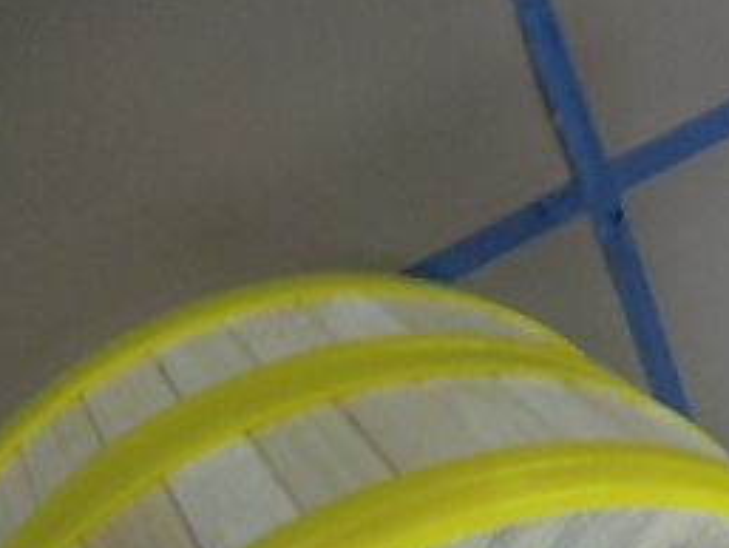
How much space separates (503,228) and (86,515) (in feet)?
0.464

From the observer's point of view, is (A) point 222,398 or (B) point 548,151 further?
(B) point 548,151

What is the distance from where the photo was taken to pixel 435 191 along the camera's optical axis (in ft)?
1.104

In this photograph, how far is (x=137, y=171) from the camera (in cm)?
31.1

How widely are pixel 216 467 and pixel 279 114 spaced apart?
0.337 ft

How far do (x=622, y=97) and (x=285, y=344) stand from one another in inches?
4.76

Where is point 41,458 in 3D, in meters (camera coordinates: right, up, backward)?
(-0.068, -0.040, -0.287)

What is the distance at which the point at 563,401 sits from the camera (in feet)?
0.844

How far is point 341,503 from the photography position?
0.719ft

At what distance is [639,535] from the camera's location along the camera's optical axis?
27.7cm

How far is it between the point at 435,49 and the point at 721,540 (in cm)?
13.7

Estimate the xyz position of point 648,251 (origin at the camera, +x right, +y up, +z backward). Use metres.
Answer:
(0.079, 0.007, -0.363)

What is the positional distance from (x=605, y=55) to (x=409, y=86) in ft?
0.179

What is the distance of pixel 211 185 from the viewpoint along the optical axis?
31.7cm

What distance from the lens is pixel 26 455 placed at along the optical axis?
0.294m

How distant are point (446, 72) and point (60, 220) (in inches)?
3.86

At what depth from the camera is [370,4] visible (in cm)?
31.9

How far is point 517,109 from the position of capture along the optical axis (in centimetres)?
33.9

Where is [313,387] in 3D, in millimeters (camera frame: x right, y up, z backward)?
(-10, -22, -261)
